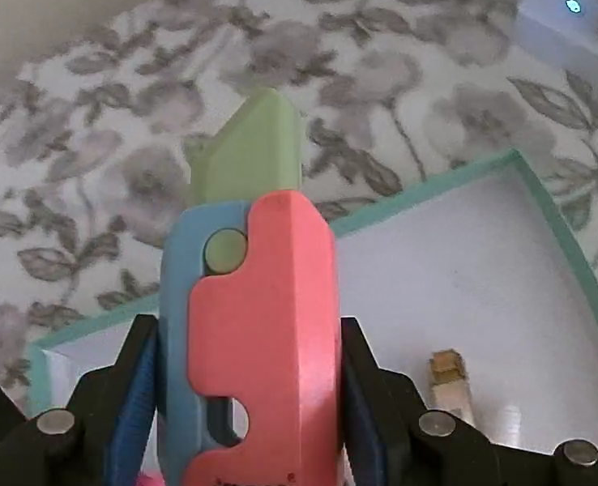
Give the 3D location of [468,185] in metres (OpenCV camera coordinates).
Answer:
(0.085, -0.027, 0.238)

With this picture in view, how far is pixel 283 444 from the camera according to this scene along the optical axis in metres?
0.09

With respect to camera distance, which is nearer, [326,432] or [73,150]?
[326,432]

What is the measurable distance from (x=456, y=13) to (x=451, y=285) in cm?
18.6

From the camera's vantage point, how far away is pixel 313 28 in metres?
0.32

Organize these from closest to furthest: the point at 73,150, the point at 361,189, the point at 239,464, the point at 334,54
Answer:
the point at 239,464 → the point at 361,189 → the point at 334,54 → the point at 73,150

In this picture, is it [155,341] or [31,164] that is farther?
[31,164]

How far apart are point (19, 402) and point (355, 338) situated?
27.0cm

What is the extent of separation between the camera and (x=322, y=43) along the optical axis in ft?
1.04

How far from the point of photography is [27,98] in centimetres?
39.2

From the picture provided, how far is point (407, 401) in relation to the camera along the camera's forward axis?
8.9cm

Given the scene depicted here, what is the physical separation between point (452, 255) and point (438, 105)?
0.09 metres

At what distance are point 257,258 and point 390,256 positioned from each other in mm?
157

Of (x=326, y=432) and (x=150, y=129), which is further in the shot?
(x=150, y=129)

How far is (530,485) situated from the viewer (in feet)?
0.24

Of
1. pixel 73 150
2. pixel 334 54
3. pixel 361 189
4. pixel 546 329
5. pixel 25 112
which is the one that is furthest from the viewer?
pixel 25 112

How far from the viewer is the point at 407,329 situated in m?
0.23

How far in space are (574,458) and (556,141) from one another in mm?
223

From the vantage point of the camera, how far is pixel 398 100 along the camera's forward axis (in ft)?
0.93

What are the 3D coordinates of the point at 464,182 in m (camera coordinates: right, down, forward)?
(0.082, -0.028, 0.236)

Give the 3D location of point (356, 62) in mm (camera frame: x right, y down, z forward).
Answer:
(39, -113, 302)

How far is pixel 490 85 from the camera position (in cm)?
27.3
